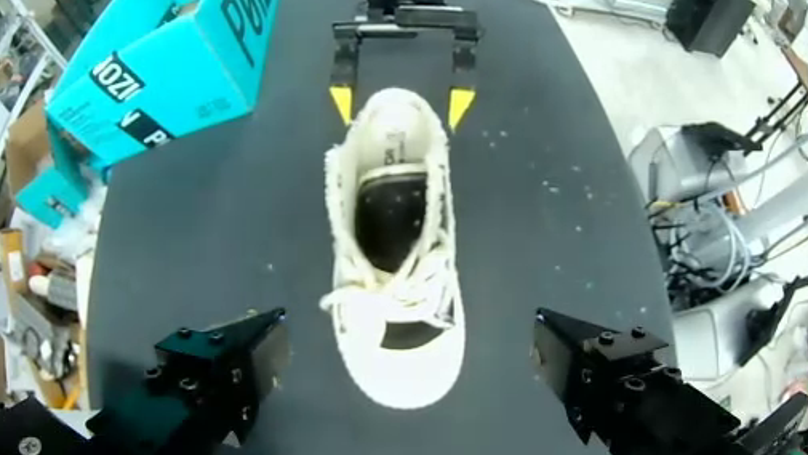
**If someone accidentally deleted half the image and the shoebox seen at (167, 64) vanished, which half went, right or left?**
Left.

**Looking at a see-through print of this image from behind, is the shoe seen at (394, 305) to the right or left of the shoebox?**
Left.

